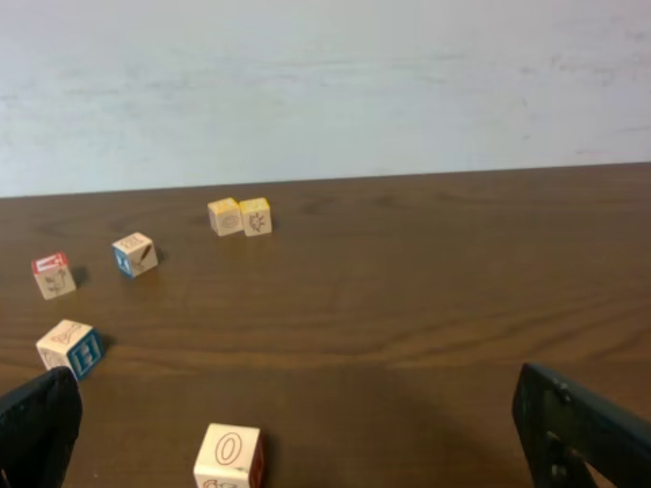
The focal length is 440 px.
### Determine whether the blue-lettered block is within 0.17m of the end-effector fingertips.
no

